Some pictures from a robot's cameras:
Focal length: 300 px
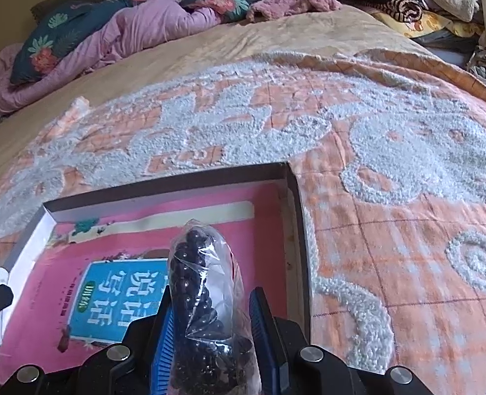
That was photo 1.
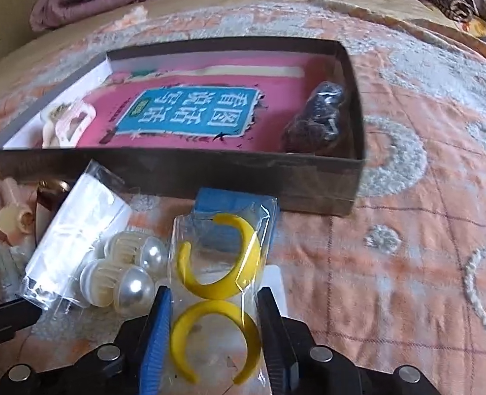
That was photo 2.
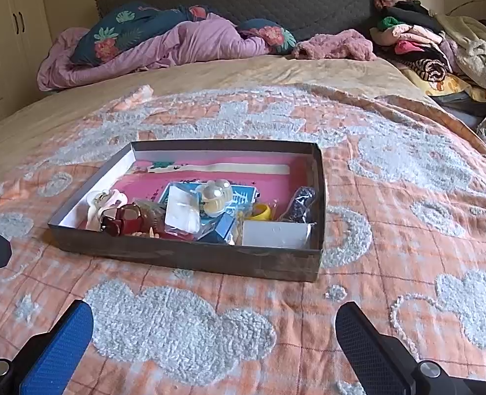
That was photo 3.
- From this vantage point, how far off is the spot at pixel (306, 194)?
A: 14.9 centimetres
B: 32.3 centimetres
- B
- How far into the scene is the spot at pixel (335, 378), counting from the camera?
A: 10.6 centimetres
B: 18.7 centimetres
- B
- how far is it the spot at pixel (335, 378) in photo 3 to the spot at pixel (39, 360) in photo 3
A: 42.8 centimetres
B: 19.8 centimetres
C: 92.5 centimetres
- B
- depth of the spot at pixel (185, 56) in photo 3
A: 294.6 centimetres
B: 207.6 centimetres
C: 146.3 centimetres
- C
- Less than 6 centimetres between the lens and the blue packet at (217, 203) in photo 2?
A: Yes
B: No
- B
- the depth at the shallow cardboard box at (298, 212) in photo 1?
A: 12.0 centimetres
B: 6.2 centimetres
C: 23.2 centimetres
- C
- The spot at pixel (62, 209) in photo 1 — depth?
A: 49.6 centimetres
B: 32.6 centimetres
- B
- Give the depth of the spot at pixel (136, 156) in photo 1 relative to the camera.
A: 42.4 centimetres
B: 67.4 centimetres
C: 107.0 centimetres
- A
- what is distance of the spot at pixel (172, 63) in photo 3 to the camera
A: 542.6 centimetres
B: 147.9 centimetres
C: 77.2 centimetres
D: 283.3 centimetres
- B
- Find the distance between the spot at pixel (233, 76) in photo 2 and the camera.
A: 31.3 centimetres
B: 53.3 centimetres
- A
